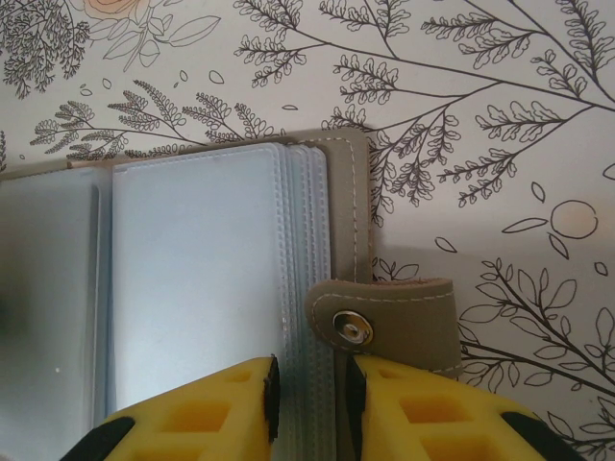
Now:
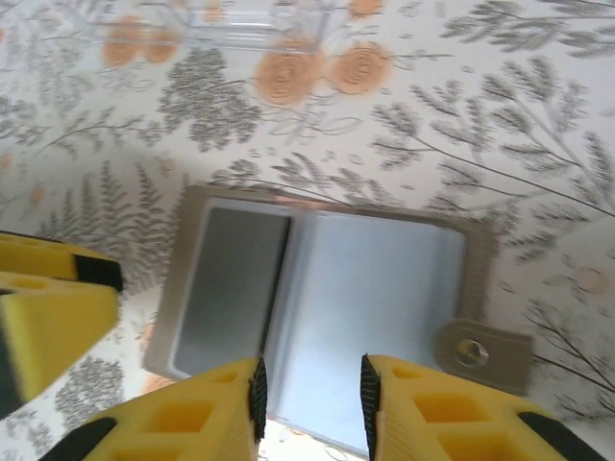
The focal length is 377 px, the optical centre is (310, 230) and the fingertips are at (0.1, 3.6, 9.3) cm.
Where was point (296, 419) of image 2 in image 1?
out of view
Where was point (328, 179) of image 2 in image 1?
[180, 112]
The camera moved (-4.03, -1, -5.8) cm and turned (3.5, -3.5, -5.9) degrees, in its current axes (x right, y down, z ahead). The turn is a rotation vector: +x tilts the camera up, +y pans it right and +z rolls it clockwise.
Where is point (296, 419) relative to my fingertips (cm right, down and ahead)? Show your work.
In image 1: out of view, so can't triangulate
Estimated depth ≈ 16.1 cm
Right of the camera = (x − centre x) × depth / focal length = (296 − 310) × 16.1 / 377 = -0.6 cm
Down from the camera = (y − centre y) × depth / focal length = (419 − 230) × 16.1 / 377 = 8.1 cm
Offset = (right, down, depth) − fingertips = (-0.6, 8.1, 16.1) − (0.1, 3.6, 9.3) = (-0.7, 4.5, 6.8) cm
Between the fingers? no
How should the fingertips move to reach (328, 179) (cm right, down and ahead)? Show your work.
In image 1: (180, 112)
Lens distortion: small
With the camera's turn undone = (180, 112) rotated by (-3.5, 3.5, 5.9) degrees = (218, 128)
Shift in x = 218 − 328 = -110 px
Pixels from centre = 218 − 310 = -92 px
Depth = (focal length × move right − pixels from centre × move ahead) / shift = (377 × (-4.03) − (-92) × (-5.8)) / (-110) = (-1519.31 − 533.6) / (-110) = -2052.91 / (-110) = 18.7 cm
Right of the camera = (x − centre x) × depth / focal length = (328 − 310) × 18.7 / 377 = 0.9 cm
Down from the camera = (y − centre y) × depth / focal length = (179 − 230) × 18.7 / 377 = -2.5 cm
Offset = (right, down, depth) − fingertips = (0.9, -2.5, 18.7) − (0.1, 3.6, 9.3) = (0.8, -6.1, 9.4) cm
Between the fingers? no
